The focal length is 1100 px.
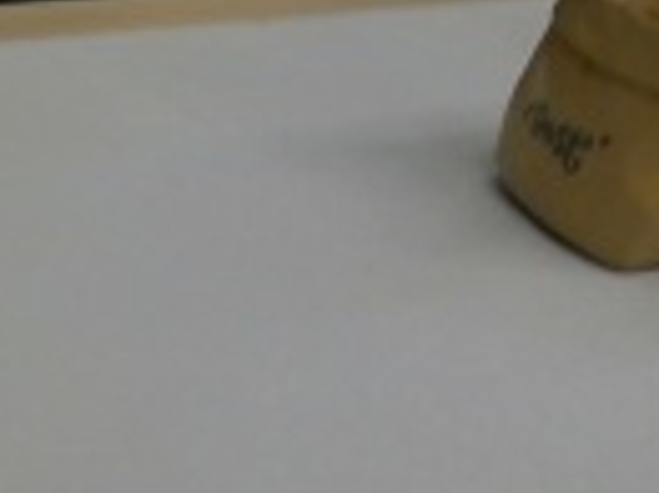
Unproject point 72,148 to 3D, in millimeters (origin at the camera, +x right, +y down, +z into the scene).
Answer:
(-87, -33, 366)

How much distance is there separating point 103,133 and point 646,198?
0.590 ft

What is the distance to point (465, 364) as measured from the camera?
29.8cm

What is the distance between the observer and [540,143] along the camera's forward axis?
36.1cm

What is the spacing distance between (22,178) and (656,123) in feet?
0.631

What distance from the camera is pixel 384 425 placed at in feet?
0.885

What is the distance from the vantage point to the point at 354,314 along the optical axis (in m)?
0.309

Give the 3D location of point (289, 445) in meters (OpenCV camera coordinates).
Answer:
(-0.010, 0.047, 0.256)

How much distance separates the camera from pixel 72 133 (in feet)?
1.233

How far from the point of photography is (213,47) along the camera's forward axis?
465 mm

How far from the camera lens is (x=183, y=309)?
297mm

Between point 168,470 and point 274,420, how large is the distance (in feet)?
0.107

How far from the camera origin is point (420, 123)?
0.433 metres

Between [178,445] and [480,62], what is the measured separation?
30.2cm

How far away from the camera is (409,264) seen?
340mm

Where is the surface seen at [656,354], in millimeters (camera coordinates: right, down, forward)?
(93, 32, 321)

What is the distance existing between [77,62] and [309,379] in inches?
8.01
